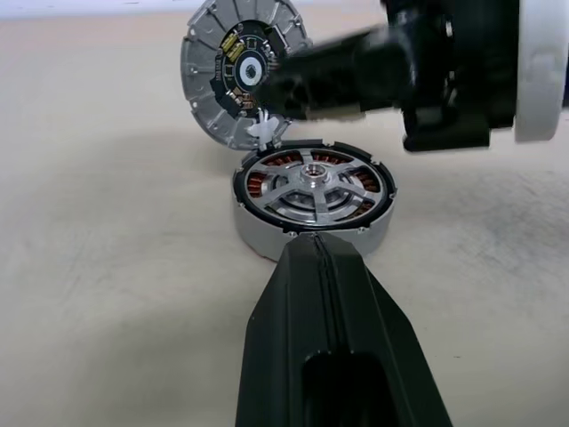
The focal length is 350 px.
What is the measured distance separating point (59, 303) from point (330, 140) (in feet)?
0.725

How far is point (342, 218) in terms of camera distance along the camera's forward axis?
0.611 feet

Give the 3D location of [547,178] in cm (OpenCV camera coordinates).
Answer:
(18.5, -2.6, 24.3)

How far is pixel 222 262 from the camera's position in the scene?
197 mm

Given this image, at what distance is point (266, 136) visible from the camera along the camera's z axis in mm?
235

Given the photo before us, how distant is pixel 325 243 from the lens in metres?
0.086

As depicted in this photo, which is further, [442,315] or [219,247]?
[219,247]

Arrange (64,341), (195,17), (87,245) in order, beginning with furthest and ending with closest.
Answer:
1. (87,245)
2. (195,17)
3. (64,341)

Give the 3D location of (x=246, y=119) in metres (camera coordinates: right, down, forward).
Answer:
(-0.024, -0.062, 0.227)

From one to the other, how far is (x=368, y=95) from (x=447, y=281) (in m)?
0.107

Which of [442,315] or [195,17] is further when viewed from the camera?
[195,17]

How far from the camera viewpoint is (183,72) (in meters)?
0.196

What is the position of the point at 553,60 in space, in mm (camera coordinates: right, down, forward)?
(78, -45, 100)

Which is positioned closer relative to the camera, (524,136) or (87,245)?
(524,136)

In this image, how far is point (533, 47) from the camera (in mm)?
100

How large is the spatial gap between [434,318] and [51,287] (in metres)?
0.200

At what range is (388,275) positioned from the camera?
0.609 feet

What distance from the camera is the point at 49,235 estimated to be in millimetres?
220

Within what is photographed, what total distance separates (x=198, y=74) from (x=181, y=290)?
12.2 cm

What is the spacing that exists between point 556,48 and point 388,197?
107 mm

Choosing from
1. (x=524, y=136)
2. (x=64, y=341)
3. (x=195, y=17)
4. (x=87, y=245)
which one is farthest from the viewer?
(x=87, y=245)

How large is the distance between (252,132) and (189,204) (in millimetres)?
65

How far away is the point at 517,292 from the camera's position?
0.173 metres
